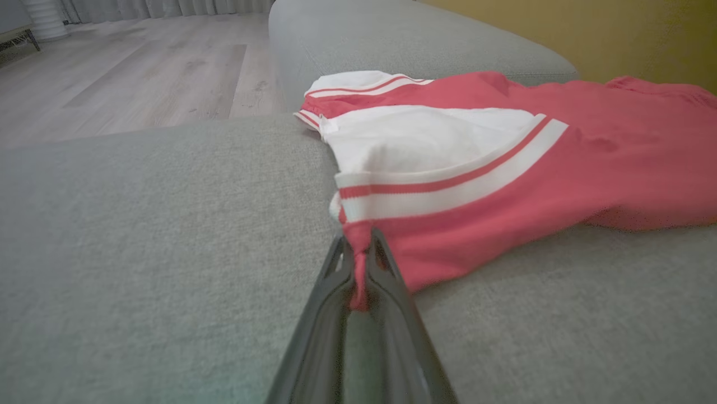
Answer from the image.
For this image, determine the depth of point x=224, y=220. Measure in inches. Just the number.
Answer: 5.1
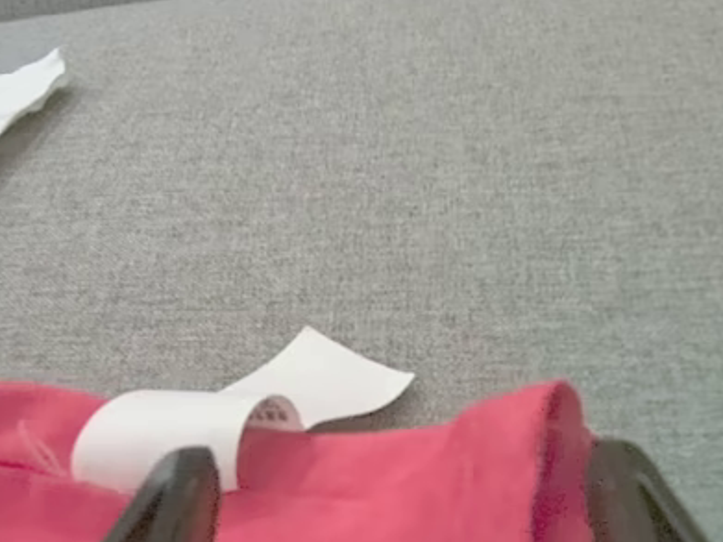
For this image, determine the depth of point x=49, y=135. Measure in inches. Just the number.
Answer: 9.8
